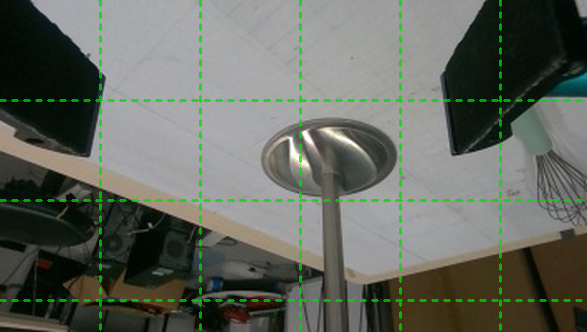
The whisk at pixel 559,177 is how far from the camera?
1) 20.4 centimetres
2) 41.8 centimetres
2
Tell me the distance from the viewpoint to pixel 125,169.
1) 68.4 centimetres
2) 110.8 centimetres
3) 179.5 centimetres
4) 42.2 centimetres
4
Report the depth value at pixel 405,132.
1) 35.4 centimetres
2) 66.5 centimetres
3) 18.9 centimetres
1
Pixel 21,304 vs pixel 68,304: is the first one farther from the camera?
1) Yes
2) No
2
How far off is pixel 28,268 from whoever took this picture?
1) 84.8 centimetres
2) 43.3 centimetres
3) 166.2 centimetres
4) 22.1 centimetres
3
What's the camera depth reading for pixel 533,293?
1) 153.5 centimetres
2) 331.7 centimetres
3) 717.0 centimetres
1
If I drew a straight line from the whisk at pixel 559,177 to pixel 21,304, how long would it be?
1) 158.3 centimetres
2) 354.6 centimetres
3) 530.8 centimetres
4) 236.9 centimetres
4
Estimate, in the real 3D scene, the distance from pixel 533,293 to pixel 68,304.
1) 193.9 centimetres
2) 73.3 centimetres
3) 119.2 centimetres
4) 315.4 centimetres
4
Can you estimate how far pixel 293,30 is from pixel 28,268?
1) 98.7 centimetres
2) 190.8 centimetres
2
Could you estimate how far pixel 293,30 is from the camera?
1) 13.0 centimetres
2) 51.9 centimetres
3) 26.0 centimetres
3
